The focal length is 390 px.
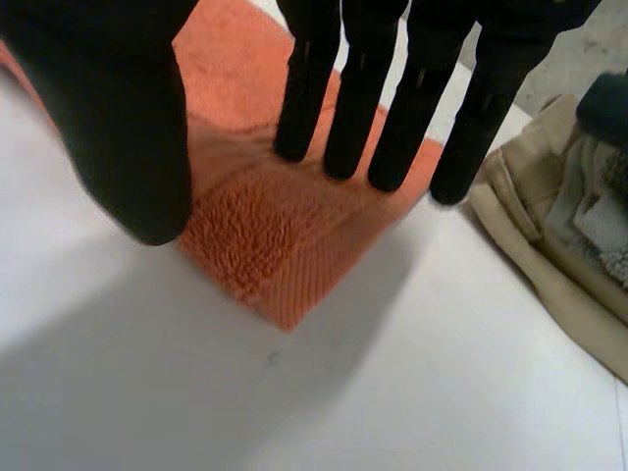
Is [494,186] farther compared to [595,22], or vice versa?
[595,22]

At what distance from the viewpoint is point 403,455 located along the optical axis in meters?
0.116

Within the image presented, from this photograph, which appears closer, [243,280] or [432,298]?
[243,280]

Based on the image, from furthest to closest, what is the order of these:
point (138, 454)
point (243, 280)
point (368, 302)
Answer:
point (368, 302) > point (243, 280) > point (138, 454)

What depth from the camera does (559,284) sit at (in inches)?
7.91

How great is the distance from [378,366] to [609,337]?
0.139m

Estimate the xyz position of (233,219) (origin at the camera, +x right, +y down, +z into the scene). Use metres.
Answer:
(-0.026, -0.004, 0.129)

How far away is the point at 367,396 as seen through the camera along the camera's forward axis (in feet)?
0.404

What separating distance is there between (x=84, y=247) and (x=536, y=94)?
62.4cm

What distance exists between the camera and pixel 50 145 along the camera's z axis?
12.9 centimetres

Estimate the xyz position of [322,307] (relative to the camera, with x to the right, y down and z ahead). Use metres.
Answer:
(0.004, 0.027, 0.138)

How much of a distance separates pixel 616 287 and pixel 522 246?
0.148 feet

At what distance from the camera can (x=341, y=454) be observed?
0.353 feet

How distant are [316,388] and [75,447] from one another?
6.3 centimetres

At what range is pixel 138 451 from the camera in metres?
0.087

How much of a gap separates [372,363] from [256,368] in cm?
4.3

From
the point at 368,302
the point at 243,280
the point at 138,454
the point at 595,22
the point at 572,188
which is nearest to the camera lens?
the point at 138,454

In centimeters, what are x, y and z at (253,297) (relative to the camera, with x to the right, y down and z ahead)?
(-1.8, 2.1, 12.2)

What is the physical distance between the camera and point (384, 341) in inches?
5.58

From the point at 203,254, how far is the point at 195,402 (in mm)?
44

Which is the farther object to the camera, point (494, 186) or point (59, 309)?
point (494, 186)

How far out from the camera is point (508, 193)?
21.6 cm

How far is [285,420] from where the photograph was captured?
0.349 feet
